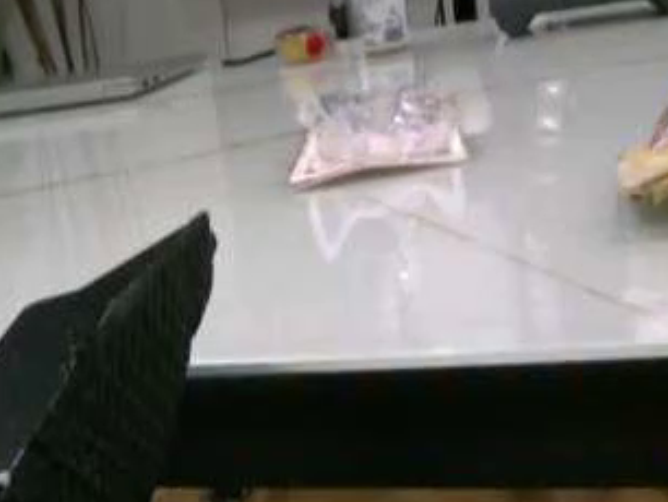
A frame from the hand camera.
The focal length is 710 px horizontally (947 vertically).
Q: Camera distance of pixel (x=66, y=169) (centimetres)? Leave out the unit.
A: 57.6
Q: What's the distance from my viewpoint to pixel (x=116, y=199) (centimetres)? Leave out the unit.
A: 46.2
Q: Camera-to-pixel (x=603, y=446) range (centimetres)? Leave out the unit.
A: 21.6
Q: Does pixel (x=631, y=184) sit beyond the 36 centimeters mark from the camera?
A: no
